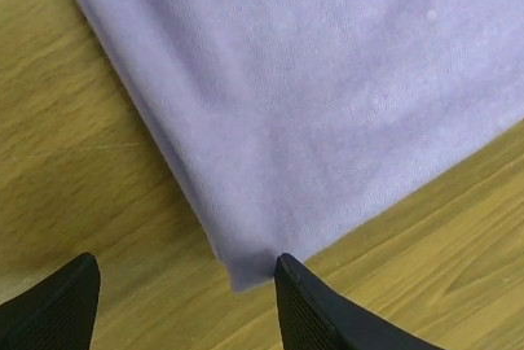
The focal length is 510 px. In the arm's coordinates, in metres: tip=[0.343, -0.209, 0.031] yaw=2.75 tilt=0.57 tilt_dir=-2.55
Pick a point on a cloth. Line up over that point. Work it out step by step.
Cloth: pixel (318, 43)
Where the gripper would land: (169, 239)
Gap right in the image ≈ 0.040 m
Gap up in the image ≈ 0.061 m
Image right, in the arm's axes = (cos(yaw), sin(yaw)) = (cos(2.75), sin(2.75)) = (-0.924, 0.382)
Image up, in the arm's axes = (-sin(yaw), cos(yaw)) = (-0.382, -0.924)
Move = gap right * image right + gap up * image up = 0.040 * (-0.924, 0.382) + 0.061 * (-0.382, -0.924) = (-0.060, -0.041) m
Target = tip + move = (0.343, -0.209) + (-0.060, -0.041) = (0.283, -0.250) m
Length of the move = sqrt((-0.060)^2 + (-0.041)^2) = 0.073 m
Lined up to begin with (within 0.02 m)? 0.073 >= 0.02, so no
